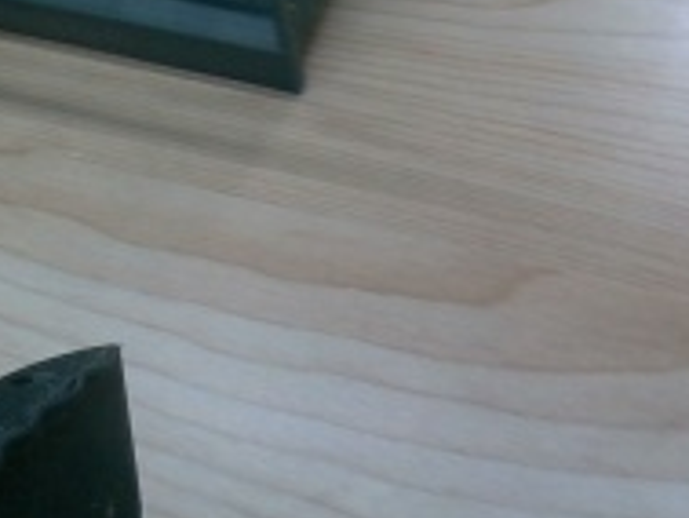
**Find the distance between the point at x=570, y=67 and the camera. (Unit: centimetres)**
20.9 cm

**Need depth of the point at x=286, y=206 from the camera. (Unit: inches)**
7.7 in

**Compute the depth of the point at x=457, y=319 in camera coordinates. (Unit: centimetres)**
17.0 cm

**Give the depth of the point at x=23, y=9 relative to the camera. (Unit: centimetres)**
23.4 cm

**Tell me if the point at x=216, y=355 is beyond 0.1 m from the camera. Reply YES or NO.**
YES

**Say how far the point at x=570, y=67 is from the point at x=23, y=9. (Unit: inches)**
5.9 in

